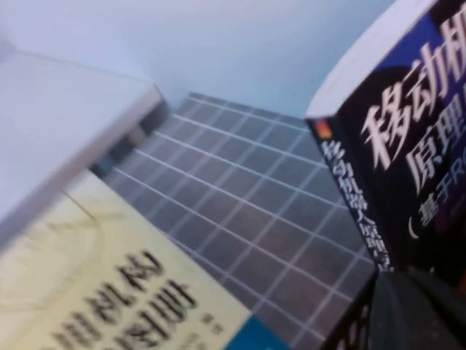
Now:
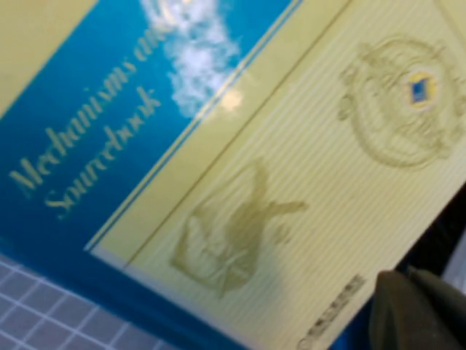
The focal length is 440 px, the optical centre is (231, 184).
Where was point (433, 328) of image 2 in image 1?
on the gripper
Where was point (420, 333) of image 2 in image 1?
on the gripper
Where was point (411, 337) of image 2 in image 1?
on the gripper
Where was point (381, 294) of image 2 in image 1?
on the gripper
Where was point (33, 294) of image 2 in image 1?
[199, 194]
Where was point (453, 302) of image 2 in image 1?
on the gripper
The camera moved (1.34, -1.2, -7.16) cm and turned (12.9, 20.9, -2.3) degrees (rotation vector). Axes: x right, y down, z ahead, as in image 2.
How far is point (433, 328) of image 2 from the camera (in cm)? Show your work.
Match in image 1: it moves with the camera, so can't triangulate
Estimated depth ≈ 8.5 cm
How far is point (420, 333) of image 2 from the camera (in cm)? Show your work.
Match in image 1: it moves with the camera, so can't triangulate
Estimated depth ≈ 8.4 cm
